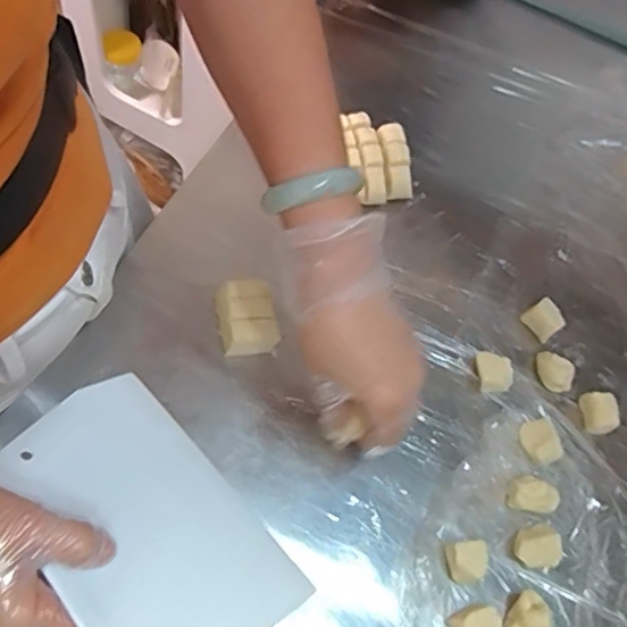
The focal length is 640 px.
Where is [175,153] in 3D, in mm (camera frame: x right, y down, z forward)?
(-274, -314, 1247)

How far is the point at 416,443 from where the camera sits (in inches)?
19.92

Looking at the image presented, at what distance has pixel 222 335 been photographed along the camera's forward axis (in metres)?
0.510

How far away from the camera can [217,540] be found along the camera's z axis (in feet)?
1.231

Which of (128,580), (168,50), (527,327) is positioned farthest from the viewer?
(168,50)

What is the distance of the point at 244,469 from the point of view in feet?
1.539

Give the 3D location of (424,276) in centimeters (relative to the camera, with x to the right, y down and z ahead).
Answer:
(9.6, -3.2, 58.5)

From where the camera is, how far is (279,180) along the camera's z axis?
14.78 inches

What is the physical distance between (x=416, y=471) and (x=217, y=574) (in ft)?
0.632

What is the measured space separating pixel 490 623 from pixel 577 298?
294 millimetres

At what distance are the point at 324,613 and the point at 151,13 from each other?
1.076 m

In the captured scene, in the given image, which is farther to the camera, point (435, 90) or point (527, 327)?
point (435, 90)

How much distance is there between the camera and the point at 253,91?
36.1 cm

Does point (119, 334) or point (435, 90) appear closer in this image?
point (119, 334)

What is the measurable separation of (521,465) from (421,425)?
77 millimetres

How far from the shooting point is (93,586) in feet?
1.035

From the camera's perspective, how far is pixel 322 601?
438 mm

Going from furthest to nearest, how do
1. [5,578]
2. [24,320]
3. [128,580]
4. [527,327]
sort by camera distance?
1. [527,327]
2. [24,320]
3. [128,580]
4. [5,578]

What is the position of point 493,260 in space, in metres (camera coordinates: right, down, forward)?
(0.160, -0.048, 0.604)

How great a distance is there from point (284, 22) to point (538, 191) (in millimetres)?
387

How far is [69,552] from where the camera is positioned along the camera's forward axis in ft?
1.008

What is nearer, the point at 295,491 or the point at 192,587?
the point at 192,587

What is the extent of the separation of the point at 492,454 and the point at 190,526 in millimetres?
225
